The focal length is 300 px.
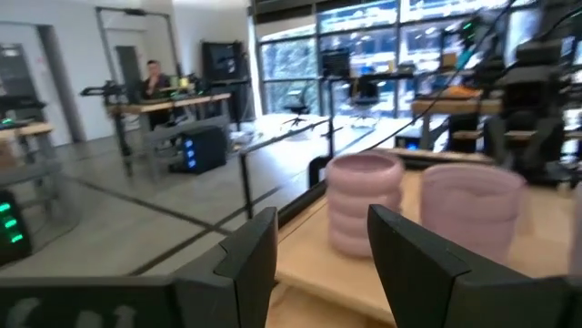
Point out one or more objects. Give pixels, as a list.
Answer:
- ribbed mug (365,202)

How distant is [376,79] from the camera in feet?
11.355

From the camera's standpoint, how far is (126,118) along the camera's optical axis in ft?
9.613

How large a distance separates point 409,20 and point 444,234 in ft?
13.573

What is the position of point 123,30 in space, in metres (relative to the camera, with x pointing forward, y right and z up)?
(3.933, -2.305, 1.837)

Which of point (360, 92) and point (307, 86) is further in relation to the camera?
point (307, 86)

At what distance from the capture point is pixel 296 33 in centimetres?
442.3

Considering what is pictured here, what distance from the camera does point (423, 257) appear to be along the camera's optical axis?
2.66 inches

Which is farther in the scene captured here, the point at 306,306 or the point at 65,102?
the point at 65,102

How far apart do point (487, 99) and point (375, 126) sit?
2023 millimetres

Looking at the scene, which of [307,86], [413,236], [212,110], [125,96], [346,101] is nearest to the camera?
[413,236]

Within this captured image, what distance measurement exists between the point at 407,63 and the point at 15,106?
3726mm

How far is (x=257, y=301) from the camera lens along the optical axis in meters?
0.075

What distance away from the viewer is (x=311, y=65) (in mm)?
4420

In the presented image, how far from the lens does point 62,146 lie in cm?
413.2

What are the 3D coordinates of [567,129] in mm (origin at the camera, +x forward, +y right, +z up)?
(372, 350, 47)

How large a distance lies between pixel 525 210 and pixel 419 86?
314.2 centimetres

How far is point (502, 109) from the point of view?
0.424 metres
